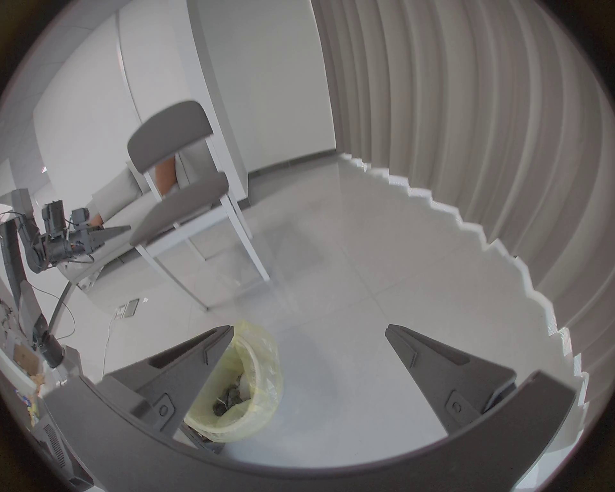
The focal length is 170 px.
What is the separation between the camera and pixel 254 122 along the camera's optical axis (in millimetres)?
1476

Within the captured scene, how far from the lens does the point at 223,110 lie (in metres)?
1.202

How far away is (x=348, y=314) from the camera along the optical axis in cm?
55.8

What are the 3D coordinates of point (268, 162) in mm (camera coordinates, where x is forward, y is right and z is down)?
(1792, -450, -985)

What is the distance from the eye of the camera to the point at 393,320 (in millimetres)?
503

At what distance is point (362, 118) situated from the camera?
1194 millimetres

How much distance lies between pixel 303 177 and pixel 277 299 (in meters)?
1.275

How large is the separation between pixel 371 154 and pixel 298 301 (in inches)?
53.44

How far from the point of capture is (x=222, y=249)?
983 mm

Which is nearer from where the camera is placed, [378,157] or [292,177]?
[378,157]

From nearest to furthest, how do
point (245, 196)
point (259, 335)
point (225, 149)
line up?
point (259, 335)
point (225, 149)
point (245, 196)

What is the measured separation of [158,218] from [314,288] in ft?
2.029

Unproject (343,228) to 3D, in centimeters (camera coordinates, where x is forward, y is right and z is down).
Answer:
(89.3, 19.7, -9.9)

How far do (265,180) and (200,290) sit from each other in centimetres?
134.9

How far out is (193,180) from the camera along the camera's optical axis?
0.992m

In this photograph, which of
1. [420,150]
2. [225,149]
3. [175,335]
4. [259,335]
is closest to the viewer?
[259,335]

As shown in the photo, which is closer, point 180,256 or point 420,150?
point 420,150

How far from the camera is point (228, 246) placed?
991 mm

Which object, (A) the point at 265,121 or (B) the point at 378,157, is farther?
(A) the point at 265,121

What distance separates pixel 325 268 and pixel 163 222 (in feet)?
2.072

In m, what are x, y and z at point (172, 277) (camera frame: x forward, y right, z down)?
(0.522, -0.515, 0.116)

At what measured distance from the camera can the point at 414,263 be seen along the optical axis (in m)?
0.639

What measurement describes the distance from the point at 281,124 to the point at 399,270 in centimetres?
183.8
